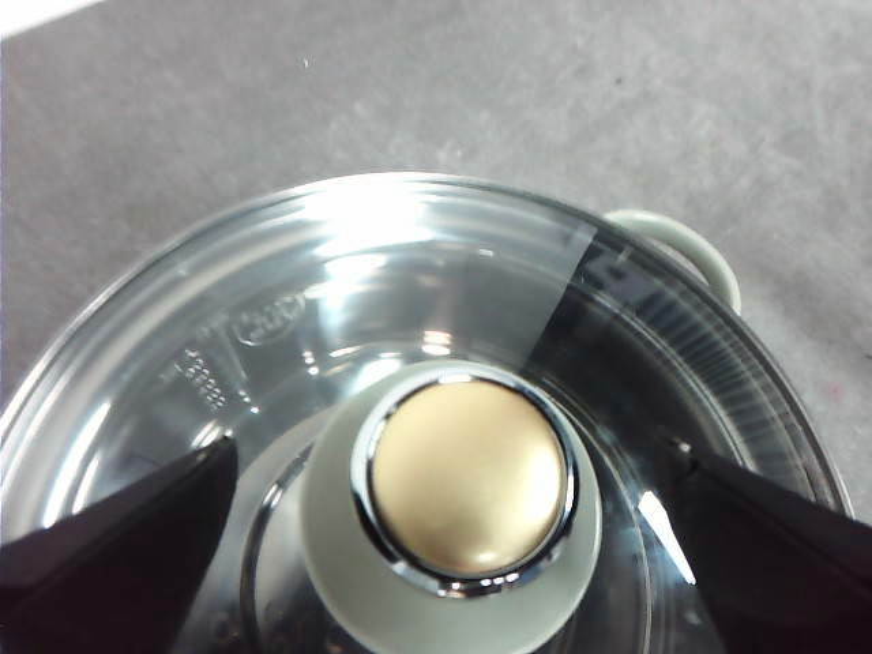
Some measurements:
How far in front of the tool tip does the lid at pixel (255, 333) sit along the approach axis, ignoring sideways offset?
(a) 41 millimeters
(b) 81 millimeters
b
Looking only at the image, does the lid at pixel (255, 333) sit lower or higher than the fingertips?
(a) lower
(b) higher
b
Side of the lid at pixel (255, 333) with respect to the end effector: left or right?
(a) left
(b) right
a
